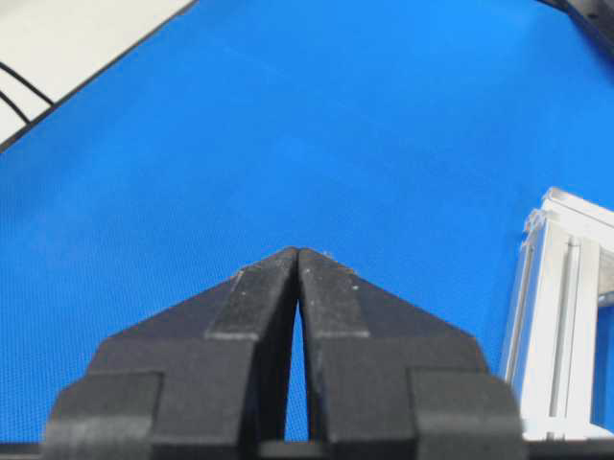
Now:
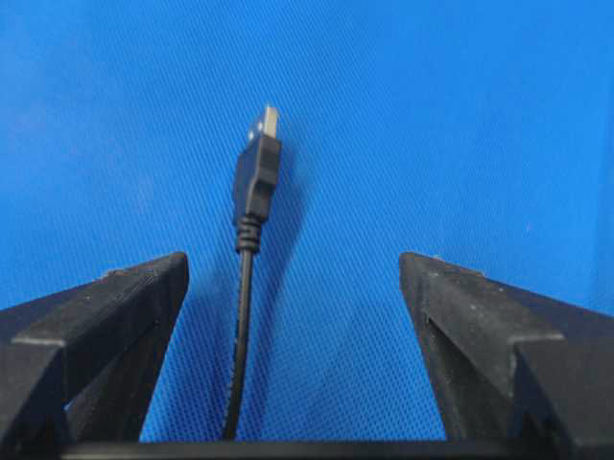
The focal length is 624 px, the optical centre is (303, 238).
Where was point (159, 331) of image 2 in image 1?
on the gripper
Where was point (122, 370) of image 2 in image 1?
on the gripper
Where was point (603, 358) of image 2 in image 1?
on the gripper
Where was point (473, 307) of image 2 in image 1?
on the gripper
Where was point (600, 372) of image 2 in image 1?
on the gripper
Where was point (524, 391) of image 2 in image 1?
on the gripper
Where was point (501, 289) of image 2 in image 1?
on the gripper
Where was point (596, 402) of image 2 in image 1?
on the gripper
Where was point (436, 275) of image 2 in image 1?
on the gripper
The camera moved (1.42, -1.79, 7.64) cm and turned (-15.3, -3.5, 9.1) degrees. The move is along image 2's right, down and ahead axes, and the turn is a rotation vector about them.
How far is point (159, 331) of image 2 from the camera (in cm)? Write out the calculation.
In image 1: it moves with the camera, so can't triangulate
Estimated depth ≈ 13.4 cm
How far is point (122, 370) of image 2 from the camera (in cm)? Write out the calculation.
In image 1: it moves with the camera, so can't triangulate
Estimated depth ≈ 12.3 cm
